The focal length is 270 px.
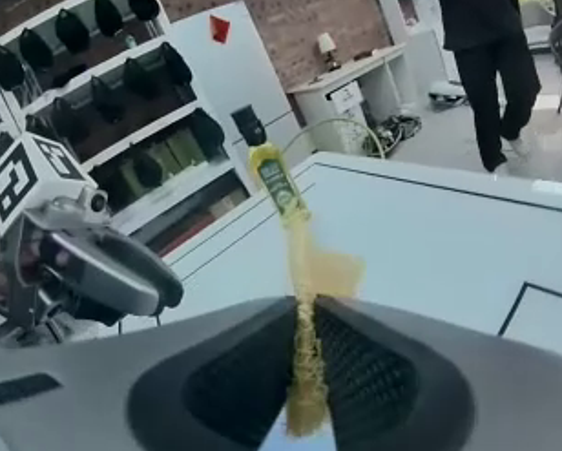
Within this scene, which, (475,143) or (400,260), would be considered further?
(475,143)

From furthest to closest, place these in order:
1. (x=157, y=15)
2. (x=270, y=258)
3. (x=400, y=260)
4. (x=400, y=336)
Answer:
(x=157, y=15), (x=270, y=258), (x=400, y=260), (x=400, y=336)

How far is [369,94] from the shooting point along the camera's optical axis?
250.3 cm

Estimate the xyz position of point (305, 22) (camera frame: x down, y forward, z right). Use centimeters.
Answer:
(-199.6, 224.2, 22.0)

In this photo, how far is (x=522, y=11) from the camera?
5.087 ft

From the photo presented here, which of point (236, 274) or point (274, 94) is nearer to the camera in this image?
point (236, 274)

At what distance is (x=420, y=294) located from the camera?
266 mm

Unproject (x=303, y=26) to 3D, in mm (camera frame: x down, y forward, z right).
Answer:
(-1955, 2253, 202)

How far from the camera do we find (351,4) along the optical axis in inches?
92.97

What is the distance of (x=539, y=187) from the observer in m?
0.263

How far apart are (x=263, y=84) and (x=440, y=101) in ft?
6.242

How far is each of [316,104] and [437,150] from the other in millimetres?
1062

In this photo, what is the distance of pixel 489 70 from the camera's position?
3.226 ft

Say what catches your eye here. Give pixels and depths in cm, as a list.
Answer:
- sponge (303, 329): 11.5 cm

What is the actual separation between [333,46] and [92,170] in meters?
2.381

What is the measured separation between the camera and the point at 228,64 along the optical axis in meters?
1.549

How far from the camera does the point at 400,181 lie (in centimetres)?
42.5

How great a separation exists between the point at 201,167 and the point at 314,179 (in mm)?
1414
